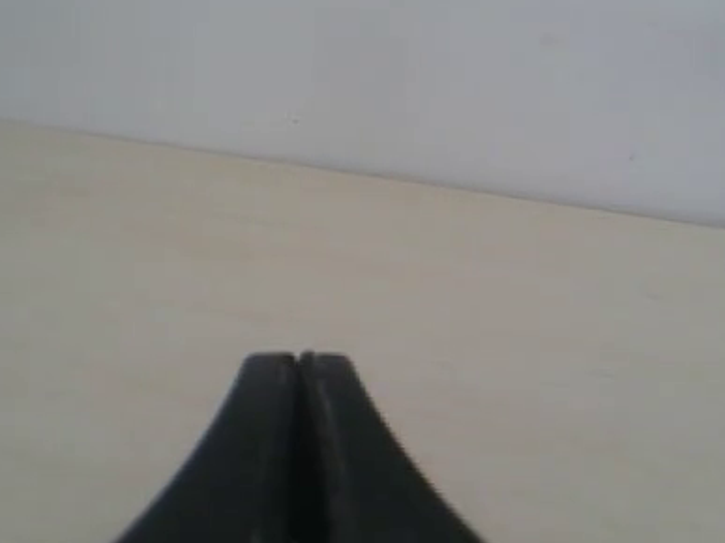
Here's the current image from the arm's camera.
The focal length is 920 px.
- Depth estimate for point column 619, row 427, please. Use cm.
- about 48.6 cm
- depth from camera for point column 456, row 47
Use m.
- about 0.636 m
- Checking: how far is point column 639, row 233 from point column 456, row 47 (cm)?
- about 19.0 cm
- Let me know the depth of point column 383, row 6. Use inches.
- about 24.4 in
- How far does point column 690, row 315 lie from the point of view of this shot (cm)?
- about 59.2 cm
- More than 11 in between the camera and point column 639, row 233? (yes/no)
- yes
